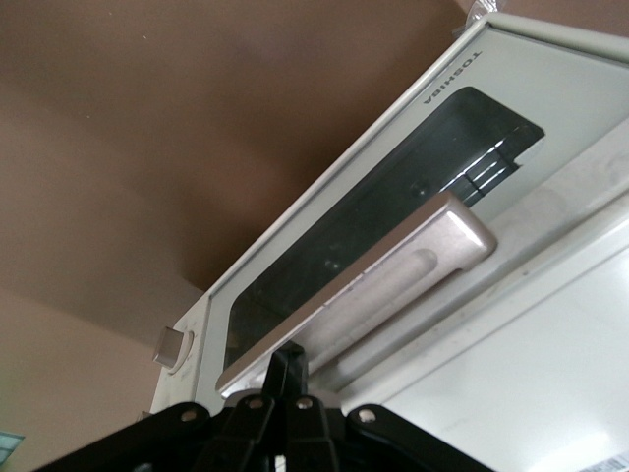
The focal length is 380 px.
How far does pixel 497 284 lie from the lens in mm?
127

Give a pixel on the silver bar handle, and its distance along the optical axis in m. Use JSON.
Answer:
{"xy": [393, 270], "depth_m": 0.135}

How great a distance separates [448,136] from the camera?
216 millimetres

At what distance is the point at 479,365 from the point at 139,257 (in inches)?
12.03

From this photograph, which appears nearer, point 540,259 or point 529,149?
point 540,259

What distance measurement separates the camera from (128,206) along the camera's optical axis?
0.315 m

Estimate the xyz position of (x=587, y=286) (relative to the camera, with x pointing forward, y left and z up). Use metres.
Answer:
(0.124, -0.089, -0.017)

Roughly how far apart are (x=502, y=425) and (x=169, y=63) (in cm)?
29.0

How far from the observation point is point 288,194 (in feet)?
1.070

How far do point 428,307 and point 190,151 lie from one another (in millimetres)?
228

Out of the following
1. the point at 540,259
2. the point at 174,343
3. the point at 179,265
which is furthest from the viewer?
the point at 179,265

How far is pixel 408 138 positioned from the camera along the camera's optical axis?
0.236 metres

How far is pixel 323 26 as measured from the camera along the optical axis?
0.829 ft

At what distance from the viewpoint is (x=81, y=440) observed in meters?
0.518

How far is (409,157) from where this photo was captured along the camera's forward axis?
0.248 meters

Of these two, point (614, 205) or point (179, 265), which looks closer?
point (614, 205)

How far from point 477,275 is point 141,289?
33.3cm

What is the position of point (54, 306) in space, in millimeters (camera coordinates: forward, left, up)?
(370, 261, -69)
